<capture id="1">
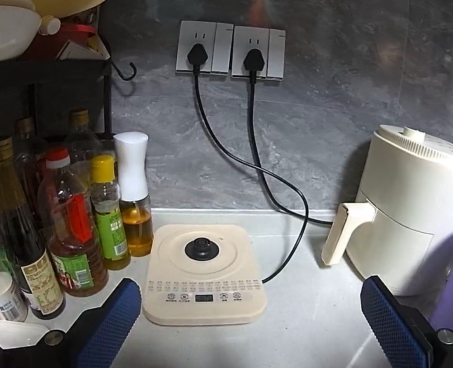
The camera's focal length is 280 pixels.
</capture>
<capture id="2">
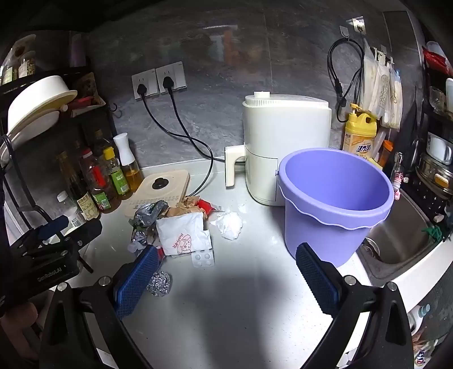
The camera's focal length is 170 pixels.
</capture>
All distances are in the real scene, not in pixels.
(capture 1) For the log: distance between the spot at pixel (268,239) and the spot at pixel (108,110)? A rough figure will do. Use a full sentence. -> The Euclidean distance from the spot at pixel (268,239) to the spot at pixel (108,110) measures 39 cm.
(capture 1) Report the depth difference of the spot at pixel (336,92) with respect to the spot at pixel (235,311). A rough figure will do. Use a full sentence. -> Along the optical axis, the spot at pixel (336,92) lies beyond the spot at pixel (235,311) by 13 cm.
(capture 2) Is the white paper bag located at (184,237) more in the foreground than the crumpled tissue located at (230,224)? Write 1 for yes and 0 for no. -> 1
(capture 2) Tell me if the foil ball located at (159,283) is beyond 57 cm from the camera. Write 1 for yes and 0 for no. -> 0
